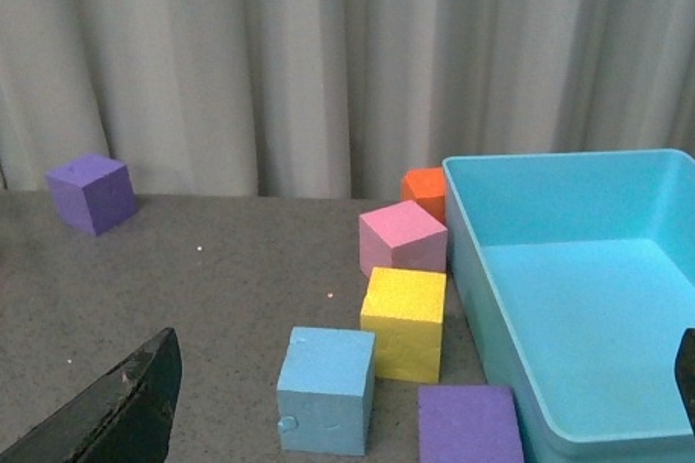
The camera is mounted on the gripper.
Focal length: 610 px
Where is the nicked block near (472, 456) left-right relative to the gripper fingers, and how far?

right: 5.0 centimeters

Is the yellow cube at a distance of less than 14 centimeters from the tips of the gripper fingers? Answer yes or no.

no

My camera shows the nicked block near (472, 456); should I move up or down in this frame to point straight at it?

down

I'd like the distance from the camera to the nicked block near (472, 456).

33.4 centimeters

